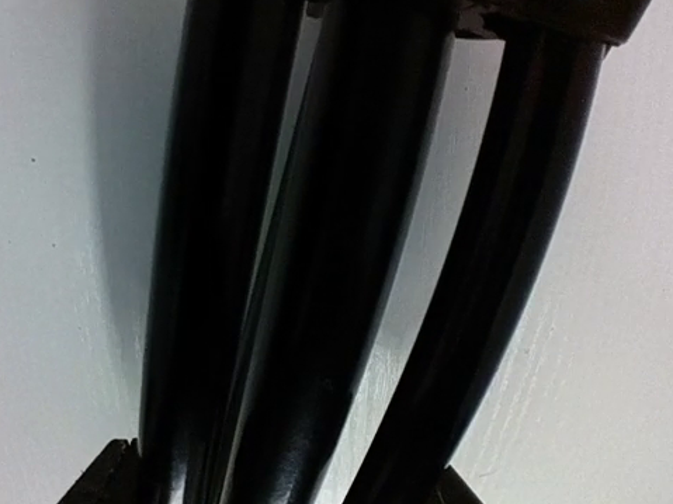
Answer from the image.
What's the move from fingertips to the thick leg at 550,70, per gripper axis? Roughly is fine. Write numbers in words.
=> Right by three centimetres / up by eight centimetres / back by one centimetre
